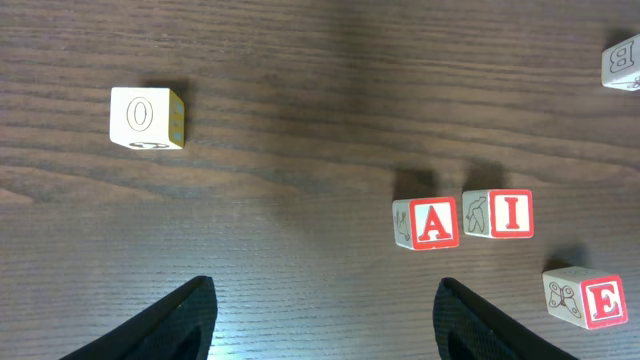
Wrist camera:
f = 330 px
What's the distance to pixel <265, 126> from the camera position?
Somewhere near 21.4cm.

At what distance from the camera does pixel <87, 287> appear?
Its depth is about 19.2cm.

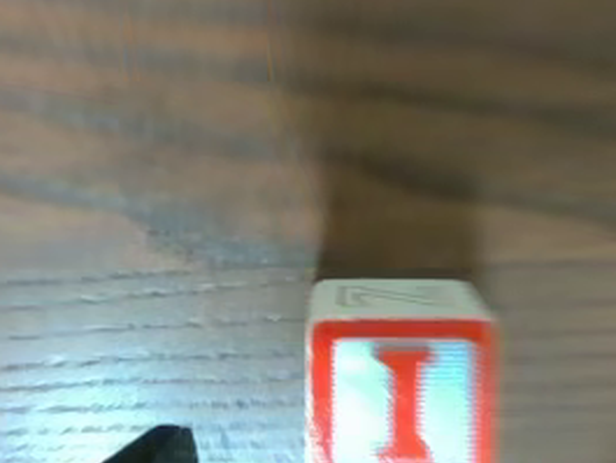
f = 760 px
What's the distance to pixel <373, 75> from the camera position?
Somewhere near 14.5cm.

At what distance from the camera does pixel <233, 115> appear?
Its depth is about 14.7cm.

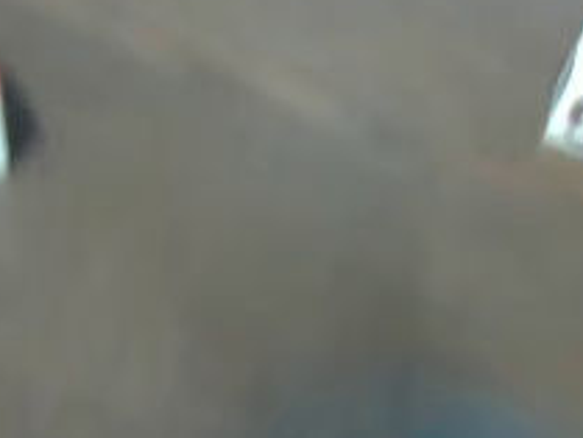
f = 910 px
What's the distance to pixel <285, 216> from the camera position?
Somewhere near 27.7cm.

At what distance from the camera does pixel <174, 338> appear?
Its depth is about 24.4cm.

